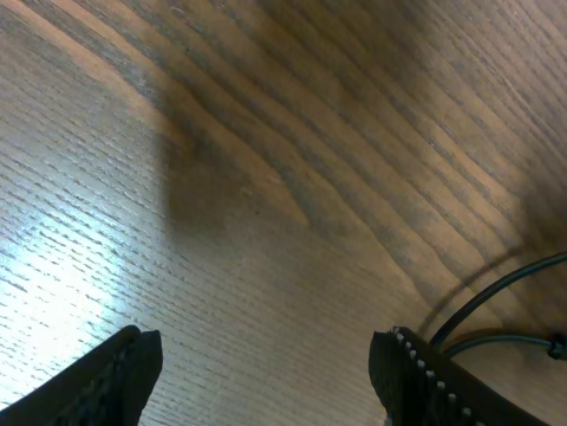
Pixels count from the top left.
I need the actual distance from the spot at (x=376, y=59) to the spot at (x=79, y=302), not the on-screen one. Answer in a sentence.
As the crow flies, the spot at (x=376, y=59) to the spot at (x=79, y=302) is 15.9 centimetres.

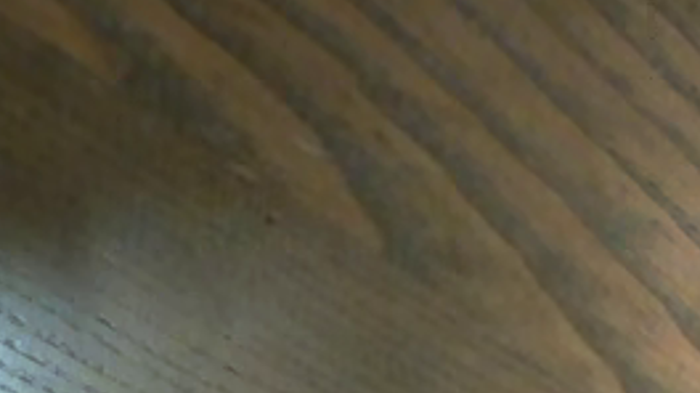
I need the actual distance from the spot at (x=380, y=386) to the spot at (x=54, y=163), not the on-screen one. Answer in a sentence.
As the crow flies, the spot at (x=380, y=386) to the spot at (x=54, y=163) is 7.9 centimetres.

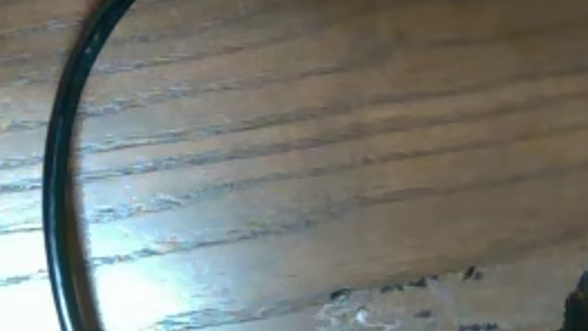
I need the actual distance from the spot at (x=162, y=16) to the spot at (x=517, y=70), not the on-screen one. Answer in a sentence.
As the crow flies, the spot at (x=162, y=16) to the spot at (x=517, y=70) is 6.9 centimetres.

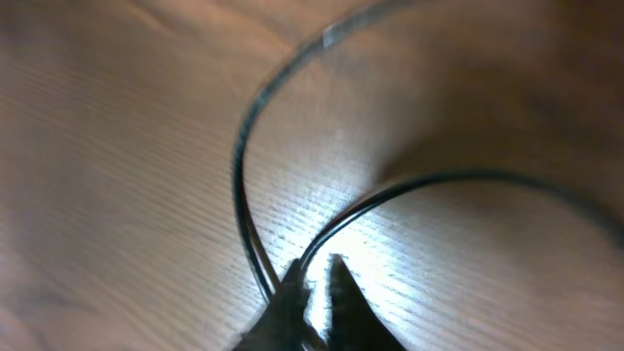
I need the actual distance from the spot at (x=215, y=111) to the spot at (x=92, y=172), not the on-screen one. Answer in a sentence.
As the crow flies, the spot at (x=215, y=111) to the spot at (x=92, y=172) is 9.9 centimetres.

